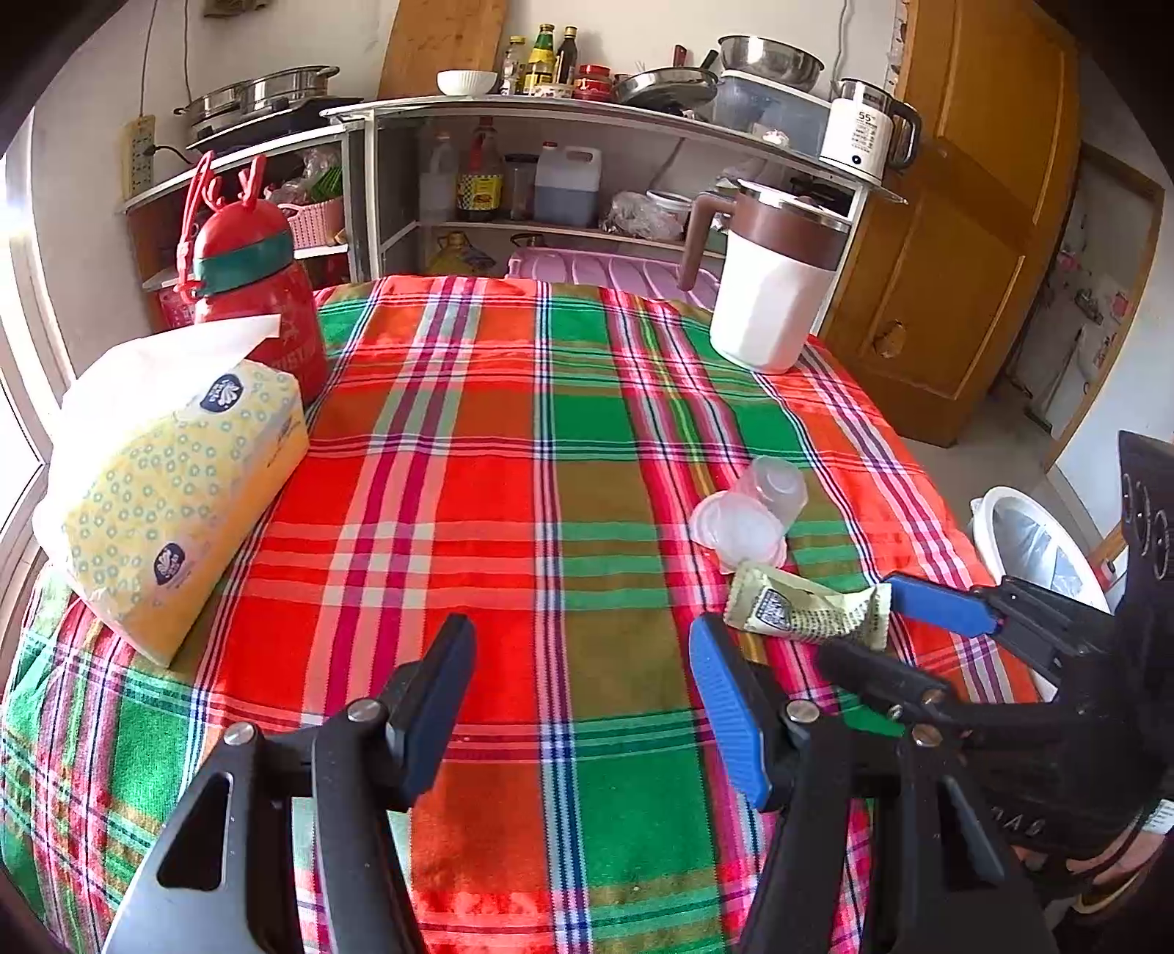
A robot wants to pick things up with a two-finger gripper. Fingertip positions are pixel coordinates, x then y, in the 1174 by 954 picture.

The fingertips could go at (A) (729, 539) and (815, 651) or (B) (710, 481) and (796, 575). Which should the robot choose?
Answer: B

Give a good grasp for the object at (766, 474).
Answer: [[703, 494], [798, 556]]

